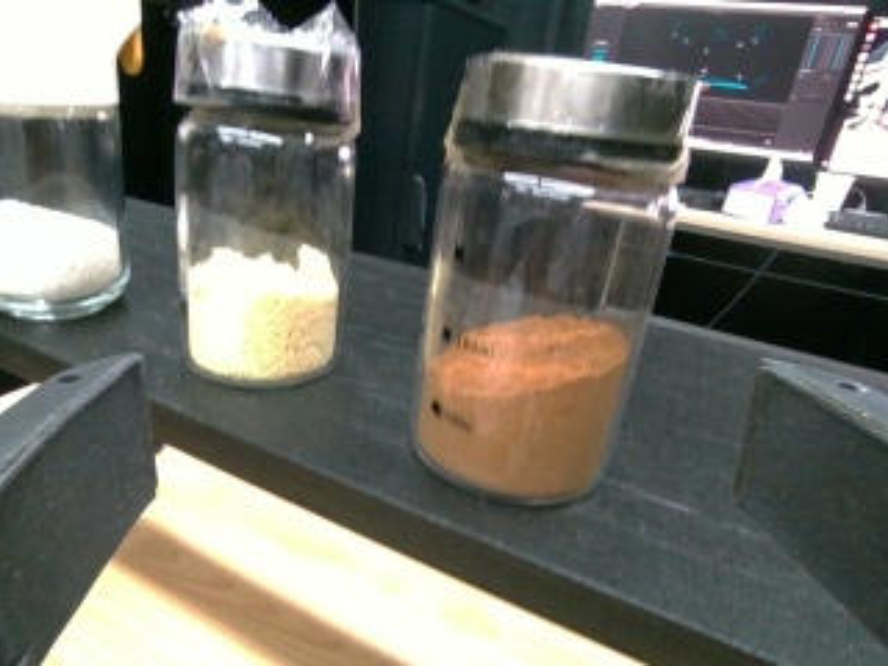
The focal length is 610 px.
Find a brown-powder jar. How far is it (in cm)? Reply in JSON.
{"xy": [550, 278], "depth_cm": 13.6}
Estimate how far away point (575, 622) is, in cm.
13.9
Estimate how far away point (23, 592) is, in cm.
6.1
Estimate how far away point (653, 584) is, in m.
0.137
